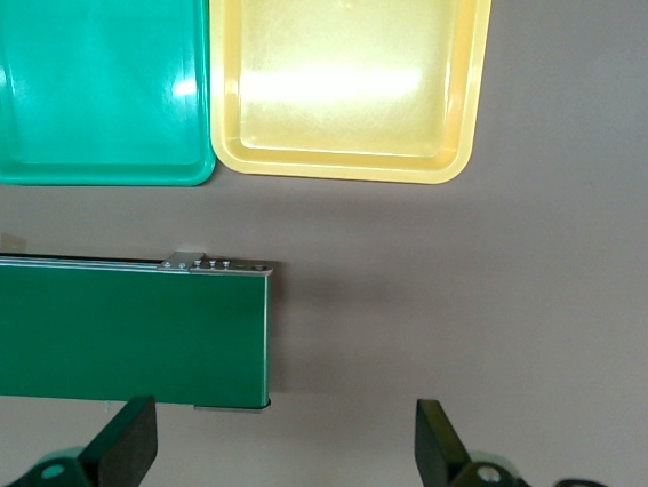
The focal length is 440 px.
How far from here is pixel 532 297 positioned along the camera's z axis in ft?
1.689

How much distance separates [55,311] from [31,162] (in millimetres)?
169

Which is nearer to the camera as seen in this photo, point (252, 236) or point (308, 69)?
point (308, 69)

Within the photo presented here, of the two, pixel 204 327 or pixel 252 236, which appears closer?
pixel 204 327

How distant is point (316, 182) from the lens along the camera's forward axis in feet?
1.593

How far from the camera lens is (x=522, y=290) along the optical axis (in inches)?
20.19

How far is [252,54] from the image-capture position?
1.490 ft

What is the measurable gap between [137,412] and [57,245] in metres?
0.451

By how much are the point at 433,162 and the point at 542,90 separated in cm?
13.4

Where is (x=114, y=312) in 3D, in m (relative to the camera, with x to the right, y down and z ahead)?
(-0.215, 0.071, 0.450)

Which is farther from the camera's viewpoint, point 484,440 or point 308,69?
point 484,440

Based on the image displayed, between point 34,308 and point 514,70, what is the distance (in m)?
0.551

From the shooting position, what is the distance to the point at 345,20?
0.445 metres

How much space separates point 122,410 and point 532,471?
603 mm

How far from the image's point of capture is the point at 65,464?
10.8 centimetres

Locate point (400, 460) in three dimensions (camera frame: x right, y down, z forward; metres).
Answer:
(0.099, 0.282, 0.570)

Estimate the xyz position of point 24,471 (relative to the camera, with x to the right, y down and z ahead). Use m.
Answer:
(-0.402, 0.306, 0.580)

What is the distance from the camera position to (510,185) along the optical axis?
484 millimetres

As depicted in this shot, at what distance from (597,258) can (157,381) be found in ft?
1.666

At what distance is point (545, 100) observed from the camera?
0.462 m

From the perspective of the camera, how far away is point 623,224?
1.619ft
